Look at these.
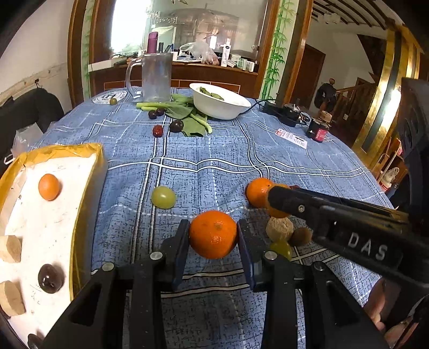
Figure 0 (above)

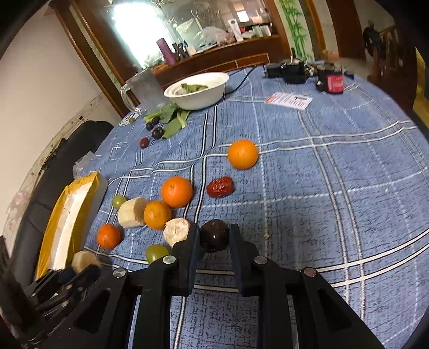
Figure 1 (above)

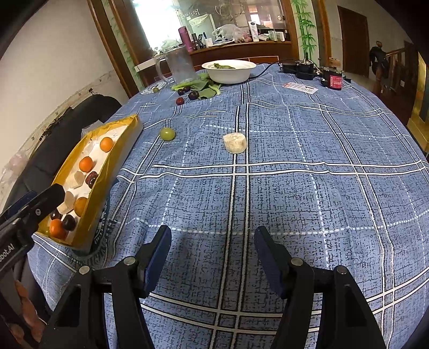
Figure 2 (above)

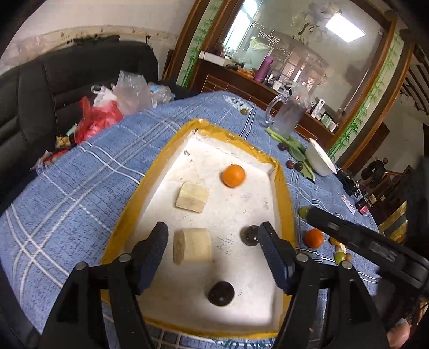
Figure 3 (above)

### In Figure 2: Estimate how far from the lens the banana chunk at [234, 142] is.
0.20 meters

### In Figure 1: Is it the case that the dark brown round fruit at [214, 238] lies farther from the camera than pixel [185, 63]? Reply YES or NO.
NO

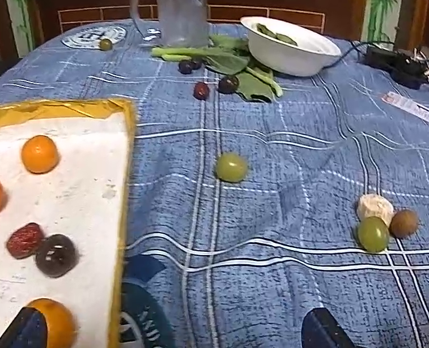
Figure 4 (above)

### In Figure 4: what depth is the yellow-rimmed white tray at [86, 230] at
0.24 meters

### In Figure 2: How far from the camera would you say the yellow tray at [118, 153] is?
0.24 meters

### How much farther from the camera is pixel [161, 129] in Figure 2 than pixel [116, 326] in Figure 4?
0.12 meters

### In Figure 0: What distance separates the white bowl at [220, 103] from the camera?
0.31 meters

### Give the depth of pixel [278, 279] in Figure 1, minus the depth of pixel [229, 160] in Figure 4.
-0.22 meters

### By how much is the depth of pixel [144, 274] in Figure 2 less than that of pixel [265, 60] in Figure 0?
0.78 meters

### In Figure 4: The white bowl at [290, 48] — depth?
0.43 meters

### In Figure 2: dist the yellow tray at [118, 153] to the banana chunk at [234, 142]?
0.19 meters

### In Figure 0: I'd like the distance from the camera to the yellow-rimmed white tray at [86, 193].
0.12 meters

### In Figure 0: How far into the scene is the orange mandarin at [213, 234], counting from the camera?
0.10 meters

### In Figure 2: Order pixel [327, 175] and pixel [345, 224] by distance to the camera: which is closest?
pixel [345, 224]

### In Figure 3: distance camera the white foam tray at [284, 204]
0.24 meters

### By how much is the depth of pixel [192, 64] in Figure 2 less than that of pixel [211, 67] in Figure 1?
0.40 meters

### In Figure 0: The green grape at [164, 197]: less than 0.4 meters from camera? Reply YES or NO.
YES

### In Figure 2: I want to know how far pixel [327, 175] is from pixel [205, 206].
0.14 meters

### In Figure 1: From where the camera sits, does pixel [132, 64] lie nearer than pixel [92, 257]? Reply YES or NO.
NO

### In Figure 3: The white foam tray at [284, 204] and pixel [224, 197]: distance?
0.10 meters

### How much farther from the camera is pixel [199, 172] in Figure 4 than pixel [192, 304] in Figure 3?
0.17 meters

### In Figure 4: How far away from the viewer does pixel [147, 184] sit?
0.28 meters

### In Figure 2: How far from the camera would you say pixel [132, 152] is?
0.28 meters

